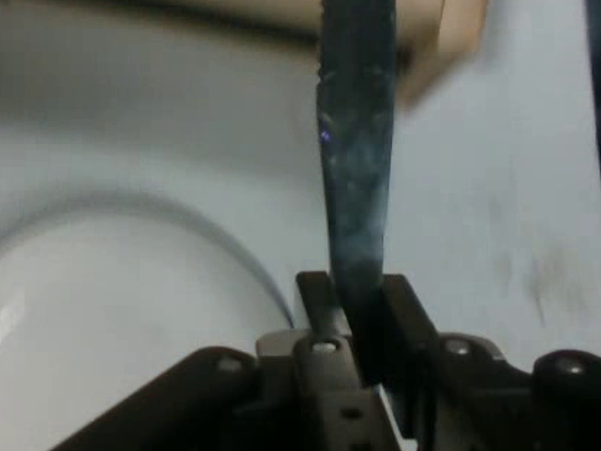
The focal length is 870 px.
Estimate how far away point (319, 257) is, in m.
0.436
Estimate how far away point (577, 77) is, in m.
0.455
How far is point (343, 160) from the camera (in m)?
0.171
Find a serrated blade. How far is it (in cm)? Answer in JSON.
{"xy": [362, 79], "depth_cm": 17.1}
